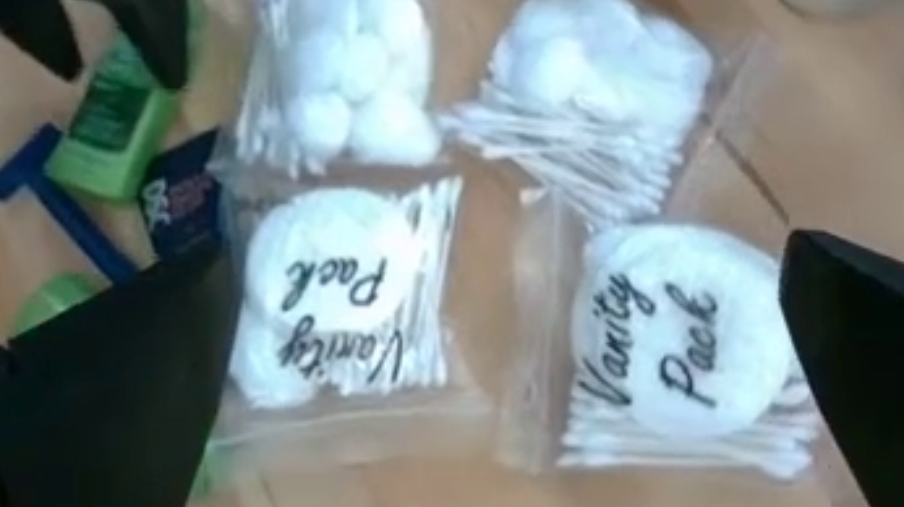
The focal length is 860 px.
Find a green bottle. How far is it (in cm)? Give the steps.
Position in the image: (126, 113)
Endpoints: (83, 105), (160, 143)
Span in pixels = √((160 − 83)² + (143 − 105)²) = 86 px
Actual span ≈ 3.7 cm
Depth = focal length × actual span ÷ span in pixels = 860 × 3.7 ÷ 86 = 37.0 cm
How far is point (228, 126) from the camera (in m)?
0.355
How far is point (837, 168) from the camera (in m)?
0.311
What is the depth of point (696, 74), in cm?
31.9
